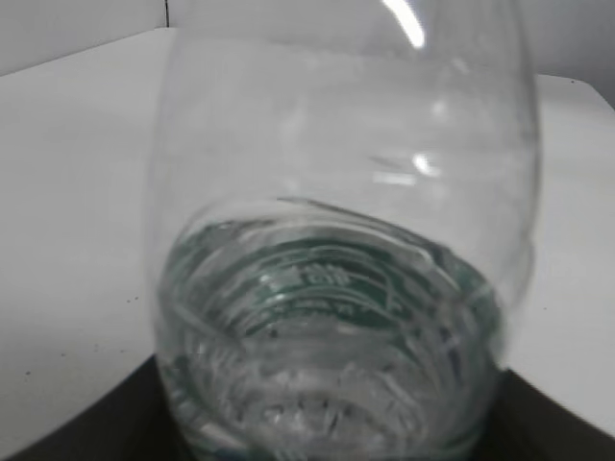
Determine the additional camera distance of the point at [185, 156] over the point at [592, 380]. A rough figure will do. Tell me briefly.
Estimated 0.14 m.
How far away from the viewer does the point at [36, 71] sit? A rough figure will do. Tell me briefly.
About 0.46 m.
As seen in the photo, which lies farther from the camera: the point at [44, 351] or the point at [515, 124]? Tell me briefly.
The farther one is the point at [515, 124].
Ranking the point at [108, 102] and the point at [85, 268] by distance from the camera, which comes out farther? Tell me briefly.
The point at [108, 102], I'd say.
